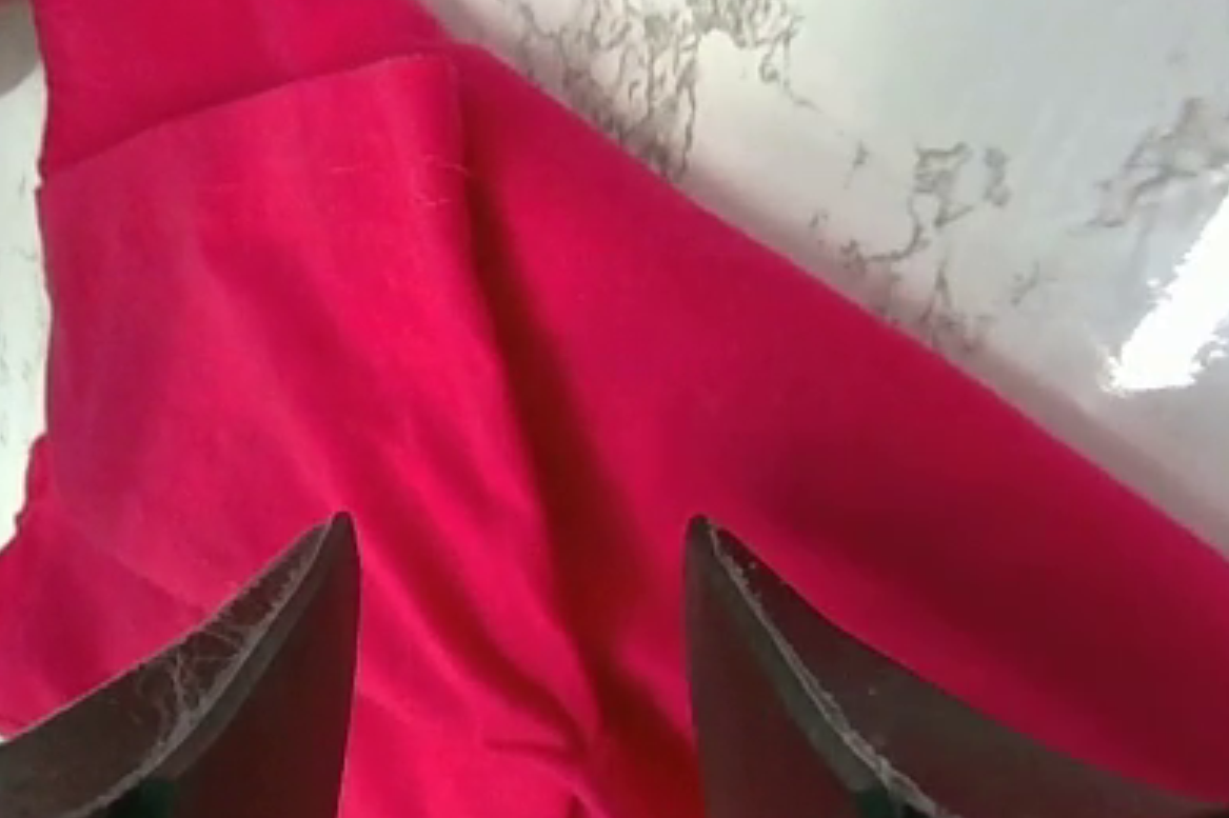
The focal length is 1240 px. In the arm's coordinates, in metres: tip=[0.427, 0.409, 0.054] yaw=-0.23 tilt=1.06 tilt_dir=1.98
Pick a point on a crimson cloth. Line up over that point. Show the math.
Crimson cloth: at (361, 282)
Where the gripper would land: (666, 521)
Offset right in the picture ~ -0.057 m
Offset up in the picture ~ 0.032 m
Picture right, in the arm's axes = (cos(yaw), sin(yaw)) = (cos(-0.23), sin(-0.23)) = (0.974, -0.228)
Picture up, in the arm's axes = (-sin(yaw), cos(yaw)) = (0.228, 0.974)
Move = offset right * picture right + offset up * picture up = -0.057 * (0.974, -0.228) + 0.032 * (0.228, 0.974) = (-0.048, 0.044) m
Goal = tip + move = (0.427, 0.409) + (-0.048, 0.044) = (0.379, 0.453) m
Length of the move = sqrt((-0.048)**2 + 0.044**2) = 0.065 m
Lined up before the move (within 0.02 m)? 0.065 >= 0.02, so no
